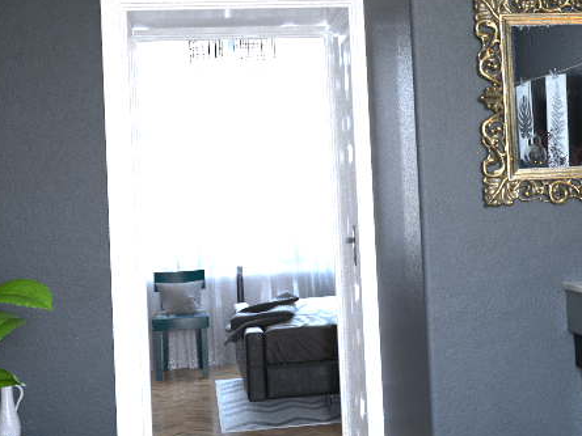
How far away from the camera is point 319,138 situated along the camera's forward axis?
9.70 metres

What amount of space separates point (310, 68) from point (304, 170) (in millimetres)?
859

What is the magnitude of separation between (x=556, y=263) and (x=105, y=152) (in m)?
2.06

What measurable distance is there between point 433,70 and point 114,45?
1.62m

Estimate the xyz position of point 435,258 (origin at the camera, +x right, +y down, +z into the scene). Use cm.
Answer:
(51, 14, 408)

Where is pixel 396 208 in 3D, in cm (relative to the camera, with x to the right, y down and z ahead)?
(41, -4, 456)

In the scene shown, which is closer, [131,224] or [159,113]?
[131,224]

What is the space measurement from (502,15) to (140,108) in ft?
19.3

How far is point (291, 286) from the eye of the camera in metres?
9.70

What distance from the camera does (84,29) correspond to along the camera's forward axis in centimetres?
509

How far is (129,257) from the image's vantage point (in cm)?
509

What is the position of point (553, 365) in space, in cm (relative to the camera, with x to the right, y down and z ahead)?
(94, 53, 412)

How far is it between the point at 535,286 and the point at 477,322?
25 centimetres

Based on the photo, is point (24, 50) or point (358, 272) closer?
point (24, 50)

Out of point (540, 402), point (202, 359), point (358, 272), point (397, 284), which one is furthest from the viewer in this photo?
point (202, 359)

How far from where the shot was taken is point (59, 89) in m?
5.09

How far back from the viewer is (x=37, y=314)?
16.7ft

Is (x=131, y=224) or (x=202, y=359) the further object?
(x=202, y=359)

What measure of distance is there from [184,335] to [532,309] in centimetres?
586

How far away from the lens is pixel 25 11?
507 centimetres

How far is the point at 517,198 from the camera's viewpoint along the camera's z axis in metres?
4.07

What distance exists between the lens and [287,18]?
5837mm

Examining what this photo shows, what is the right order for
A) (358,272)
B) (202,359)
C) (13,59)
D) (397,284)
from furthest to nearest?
(202,359), (358,272), (13,59), (397,284)
